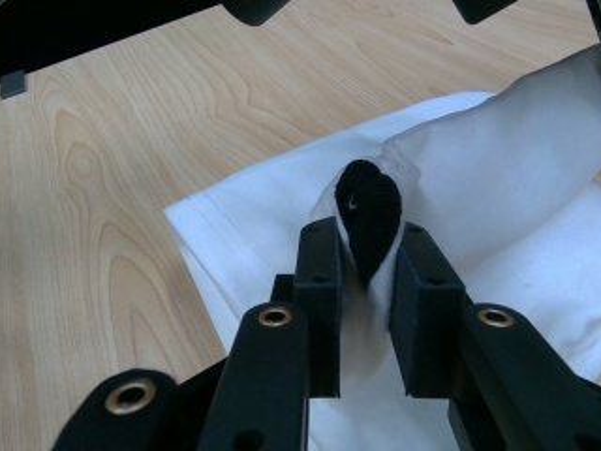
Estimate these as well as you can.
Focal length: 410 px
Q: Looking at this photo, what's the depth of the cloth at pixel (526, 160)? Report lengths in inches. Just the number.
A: 4.8
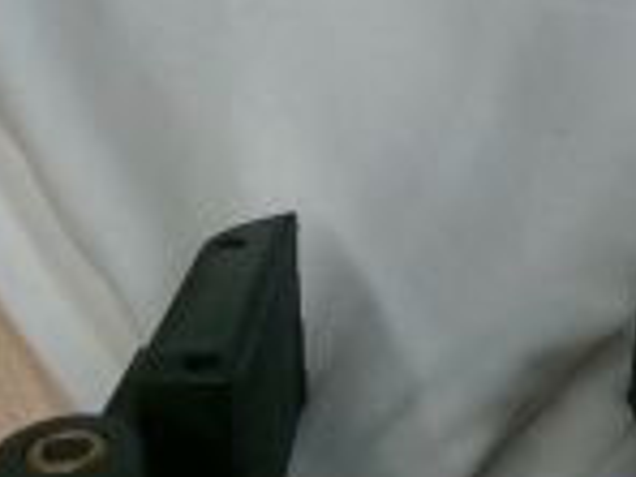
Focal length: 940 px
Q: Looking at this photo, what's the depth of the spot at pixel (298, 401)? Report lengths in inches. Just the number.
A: 3.6
